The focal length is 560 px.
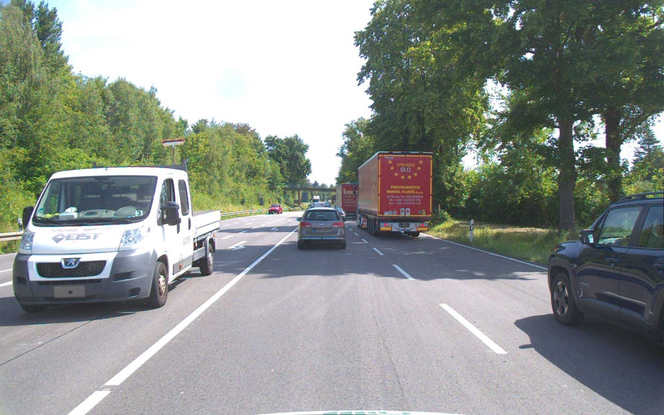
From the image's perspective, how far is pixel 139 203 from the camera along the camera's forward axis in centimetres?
900

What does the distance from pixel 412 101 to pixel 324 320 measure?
114 feet

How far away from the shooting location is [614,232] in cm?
609

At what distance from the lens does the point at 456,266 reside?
569 inches

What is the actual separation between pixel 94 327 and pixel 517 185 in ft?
123

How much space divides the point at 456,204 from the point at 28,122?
3150cm

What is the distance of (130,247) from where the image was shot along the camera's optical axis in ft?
25.9

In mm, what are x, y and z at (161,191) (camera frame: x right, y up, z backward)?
(-2811, 201, -8936)

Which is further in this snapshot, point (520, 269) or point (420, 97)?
point (420, 97)

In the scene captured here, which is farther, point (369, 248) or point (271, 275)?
point (369, 248)

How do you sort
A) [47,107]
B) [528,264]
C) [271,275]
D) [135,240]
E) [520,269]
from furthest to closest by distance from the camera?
[47,107] > [528,264] > [520,269] > [271,275] > [135,240]

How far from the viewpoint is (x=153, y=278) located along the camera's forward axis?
8.14 meters

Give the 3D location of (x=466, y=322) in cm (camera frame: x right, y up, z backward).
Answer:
(172, -150, -743)

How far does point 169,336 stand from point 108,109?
60228 mm

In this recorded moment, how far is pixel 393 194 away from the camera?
84.4 feet

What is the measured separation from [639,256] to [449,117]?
36.2 meters

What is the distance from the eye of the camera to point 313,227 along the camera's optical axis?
1905 centimetres

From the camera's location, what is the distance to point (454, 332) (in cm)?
688

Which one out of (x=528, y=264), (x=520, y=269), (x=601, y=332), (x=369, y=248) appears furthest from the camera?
(x=369, y=248)

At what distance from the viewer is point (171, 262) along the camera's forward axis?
353 inches

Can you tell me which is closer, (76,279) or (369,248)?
(76,279)

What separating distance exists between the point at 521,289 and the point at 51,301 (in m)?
7.96

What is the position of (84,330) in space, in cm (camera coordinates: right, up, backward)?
(-320, -152, -707)
